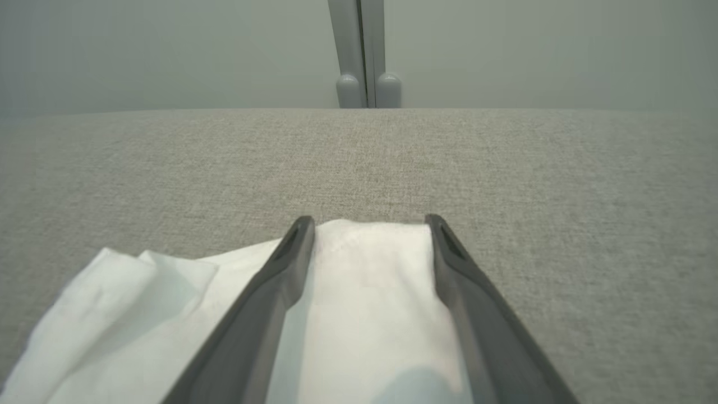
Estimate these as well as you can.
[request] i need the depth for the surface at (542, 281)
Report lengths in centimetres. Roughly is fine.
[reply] about 10 cm
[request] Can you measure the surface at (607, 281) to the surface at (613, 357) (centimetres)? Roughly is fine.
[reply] about 3 cm
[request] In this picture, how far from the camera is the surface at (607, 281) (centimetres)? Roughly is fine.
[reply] about 10 cm
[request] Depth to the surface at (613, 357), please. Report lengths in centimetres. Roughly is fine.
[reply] about 9 cm
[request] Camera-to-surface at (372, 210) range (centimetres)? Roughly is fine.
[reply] about 13 cm
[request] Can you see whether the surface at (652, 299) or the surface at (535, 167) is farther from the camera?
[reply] the surface at (535, 167)
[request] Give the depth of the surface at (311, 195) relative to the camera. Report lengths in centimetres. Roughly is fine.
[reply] about 14 cm
